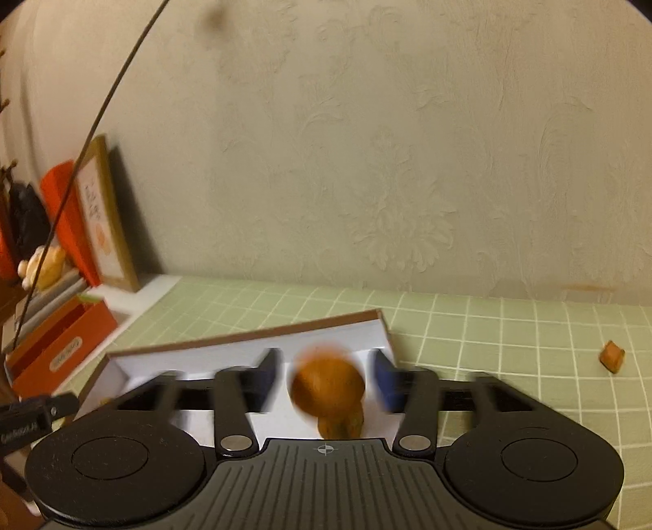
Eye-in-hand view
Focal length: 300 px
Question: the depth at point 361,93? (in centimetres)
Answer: 27 cm

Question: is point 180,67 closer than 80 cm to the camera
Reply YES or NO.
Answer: YES

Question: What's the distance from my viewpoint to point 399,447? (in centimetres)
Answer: 6 cm

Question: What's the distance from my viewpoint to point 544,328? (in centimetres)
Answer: 24 cm

